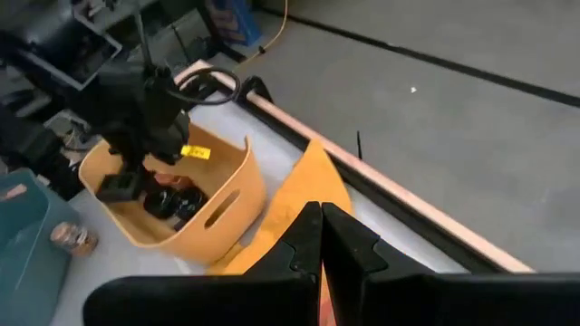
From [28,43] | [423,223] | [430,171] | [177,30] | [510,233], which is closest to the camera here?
[28,43]

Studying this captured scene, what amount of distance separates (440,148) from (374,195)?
1.19m

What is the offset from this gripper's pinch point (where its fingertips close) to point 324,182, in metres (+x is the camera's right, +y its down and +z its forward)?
(0.029, 0.009, 0.307)

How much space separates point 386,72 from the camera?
6.178 ft

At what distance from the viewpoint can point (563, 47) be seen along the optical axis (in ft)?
5.24

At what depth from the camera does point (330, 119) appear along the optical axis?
5.788 feet

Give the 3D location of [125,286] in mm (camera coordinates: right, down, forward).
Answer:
(-21, 15, 35)

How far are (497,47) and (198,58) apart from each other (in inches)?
91.08

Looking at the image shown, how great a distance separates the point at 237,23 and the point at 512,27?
199.8cm

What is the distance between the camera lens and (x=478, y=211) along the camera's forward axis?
119.7cm

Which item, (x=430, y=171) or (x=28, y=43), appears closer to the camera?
(x=28, y=43)

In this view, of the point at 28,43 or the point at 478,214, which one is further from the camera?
the point at 478,214

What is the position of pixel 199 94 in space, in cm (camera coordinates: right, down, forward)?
(-22.9, -16.2, 69.5)

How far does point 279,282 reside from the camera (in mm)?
35

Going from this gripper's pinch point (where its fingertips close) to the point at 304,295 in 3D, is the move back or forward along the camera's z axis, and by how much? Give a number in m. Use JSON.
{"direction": "back", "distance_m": 0.073}

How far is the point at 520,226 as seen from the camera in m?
1.12

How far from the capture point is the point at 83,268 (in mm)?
487

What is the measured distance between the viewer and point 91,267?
1.586 ft

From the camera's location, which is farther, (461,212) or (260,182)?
(461,212)

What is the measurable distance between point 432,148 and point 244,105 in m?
1.13

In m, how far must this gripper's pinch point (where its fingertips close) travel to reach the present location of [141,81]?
0.29

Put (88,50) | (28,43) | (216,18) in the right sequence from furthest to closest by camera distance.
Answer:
(216,18) → (88,50) → (28,43)

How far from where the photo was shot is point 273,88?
2.11 metres

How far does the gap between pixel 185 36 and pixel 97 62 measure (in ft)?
10.05

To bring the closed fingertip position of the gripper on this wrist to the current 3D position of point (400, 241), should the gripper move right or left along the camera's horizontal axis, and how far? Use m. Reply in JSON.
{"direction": "right", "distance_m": 0.118}

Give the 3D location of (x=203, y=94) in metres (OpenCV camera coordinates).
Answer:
(-0.220, -0.162, 0.694)

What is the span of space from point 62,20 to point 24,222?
0.48 m
